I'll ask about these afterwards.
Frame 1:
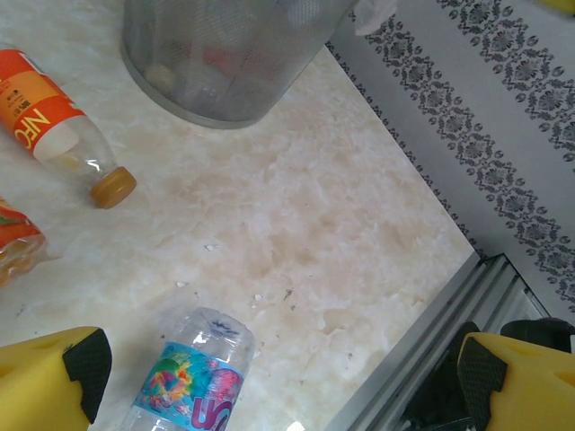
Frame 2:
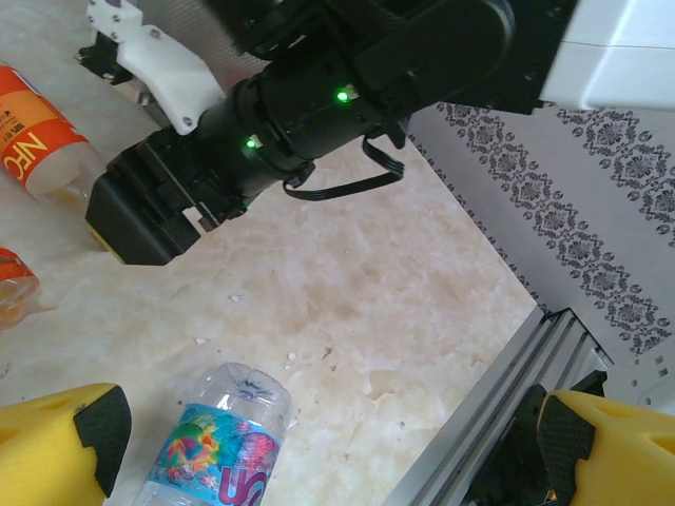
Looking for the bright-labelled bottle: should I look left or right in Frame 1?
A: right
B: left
B
